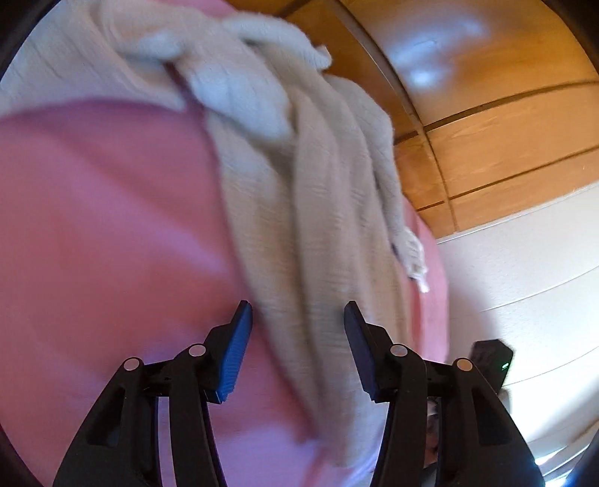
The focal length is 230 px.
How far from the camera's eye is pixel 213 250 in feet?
0.424

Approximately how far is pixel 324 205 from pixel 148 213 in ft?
0.355

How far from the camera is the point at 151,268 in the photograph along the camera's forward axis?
101mm

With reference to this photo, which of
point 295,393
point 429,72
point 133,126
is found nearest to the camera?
point 133,126

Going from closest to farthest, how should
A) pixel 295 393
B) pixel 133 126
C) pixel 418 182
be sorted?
pixel 133 126 < pixel 295 393 < pixel 418 182

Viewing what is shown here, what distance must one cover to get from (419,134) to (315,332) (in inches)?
24.06

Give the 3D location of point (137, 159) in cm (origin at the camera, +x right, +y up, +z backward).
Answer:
(-9.5, 5.4, -10.4)

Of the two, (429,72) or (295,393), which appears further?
(429,72)

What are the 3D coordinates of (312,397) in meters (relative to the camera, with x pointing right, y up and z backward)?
(0.009, -0.104, -0.140)

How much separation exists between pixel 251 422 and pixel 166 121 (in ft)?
0.671

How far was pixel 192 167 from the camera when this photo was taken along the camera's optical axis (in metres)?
0.129

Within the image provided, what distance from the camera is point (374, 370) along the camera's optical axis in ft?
0.246

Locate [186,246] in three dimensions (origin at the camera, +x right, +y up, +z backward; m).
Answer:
(-0.063, 0.002, -0.118)

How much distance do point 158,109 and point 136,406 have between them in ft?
0.548

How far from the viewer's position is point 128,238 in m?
0.094

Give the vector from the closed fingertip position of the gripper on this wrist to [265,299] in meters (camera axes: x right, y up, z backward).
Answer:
(-0.021, 0.004, -0.012)

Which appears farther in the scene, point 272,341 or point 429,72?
point 429,72

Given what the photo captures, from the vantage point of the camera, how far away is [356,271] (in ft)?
0.503

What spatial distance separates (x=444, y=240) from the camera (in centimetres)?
105.0

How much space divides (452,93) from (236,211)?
1.895 feet

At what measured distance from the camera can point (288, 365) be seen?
0.459ft

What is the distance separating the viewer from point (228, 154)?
5.69 inches

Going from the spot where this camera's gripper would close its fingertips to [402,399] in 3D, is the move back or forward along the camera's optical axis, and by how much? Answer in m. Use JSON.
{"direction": "back", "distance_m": 0.076}

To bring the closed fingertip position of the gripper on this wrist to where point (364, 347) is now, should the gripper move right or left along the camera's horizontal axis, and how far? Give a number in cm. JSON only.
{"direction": "right", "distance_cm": 2.8}

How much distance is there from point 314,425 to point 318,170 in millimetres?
192

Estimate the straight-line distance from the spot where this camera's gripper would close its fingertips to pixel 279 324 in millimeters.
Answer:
22
